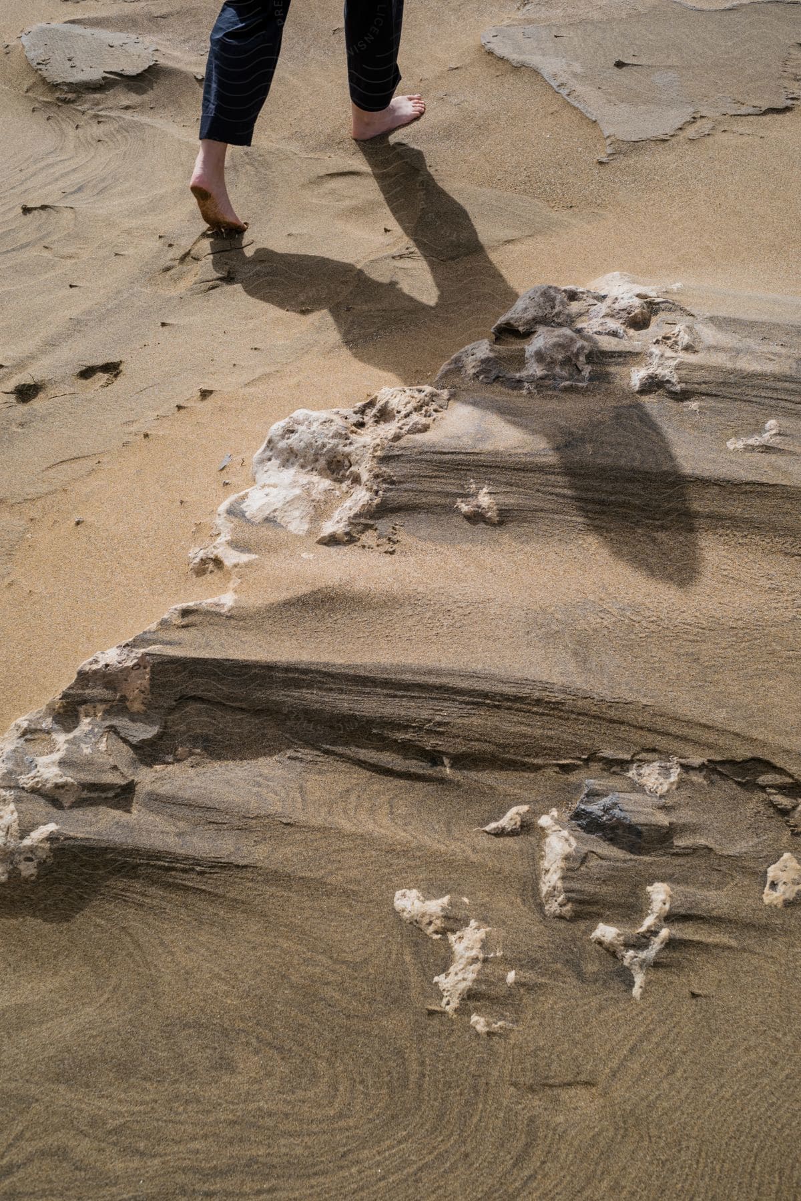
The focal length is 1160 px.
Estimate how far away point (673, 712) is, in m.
2.498
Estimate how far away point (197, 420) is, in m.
3.476
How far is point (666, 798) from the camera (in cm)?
244.3
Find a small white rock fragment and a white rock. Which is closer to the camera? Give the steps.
Small white rock fragment: at (646, 927), depth ~ 235.1 cm
White rock: at (322, 471), depth ~ 296.6 cm
Comparison: 235.1 < 296.6
Closer to the camera: small white rock fragment
